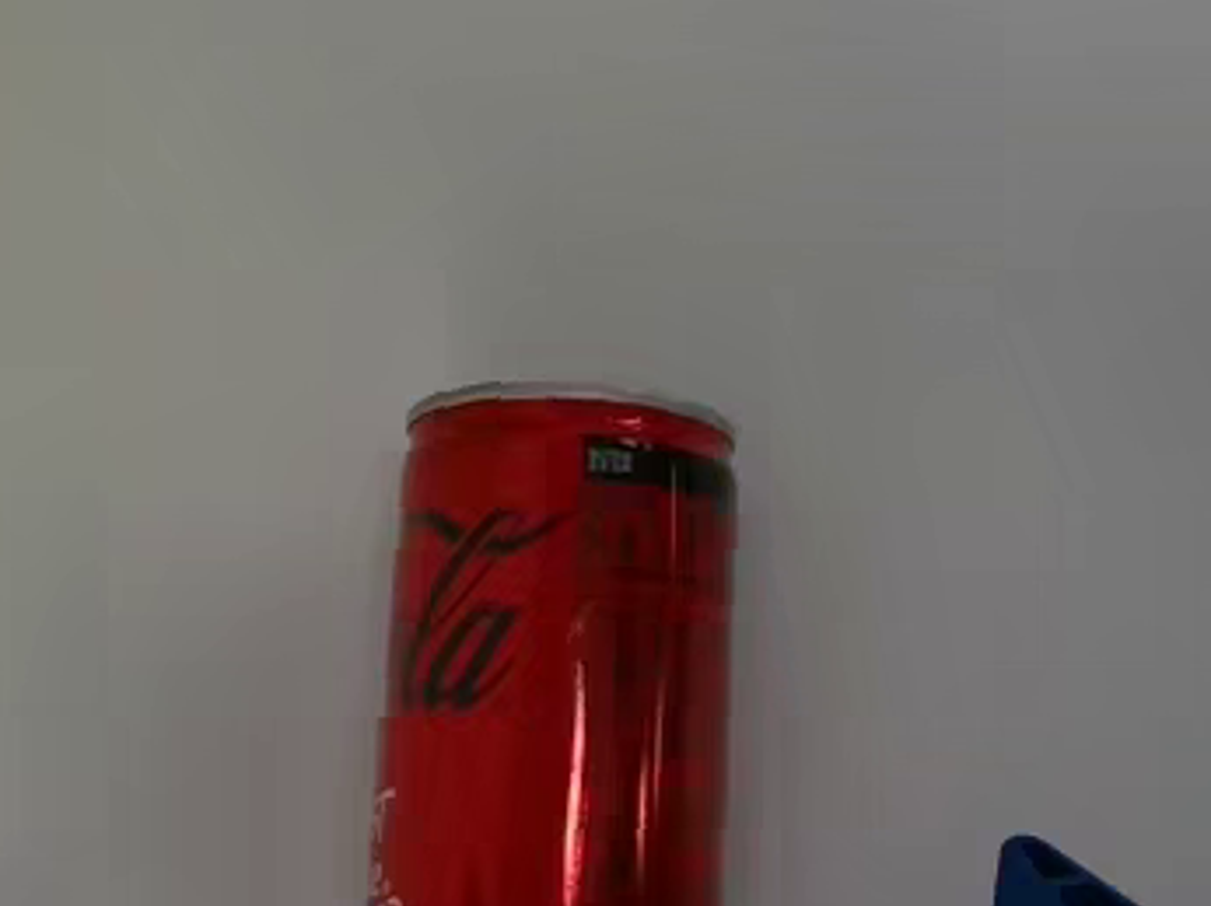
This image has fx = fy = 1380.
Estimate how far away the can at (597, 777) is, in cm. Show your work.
Actual size ~ 5.1 cm
Edges: (378, 768), (727, 783)
Size in the image = sqrt((727 - 378)**2 + (783 - 768)**2) = 349 px
Distance from the camera = focal length * actual size / size in the image = 1380 * 5.1 / 349 = 20.2 cm
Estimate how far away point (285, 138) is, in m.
0.267
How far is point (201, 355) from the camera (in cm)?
26.0
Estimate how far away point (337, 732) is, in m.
0.240
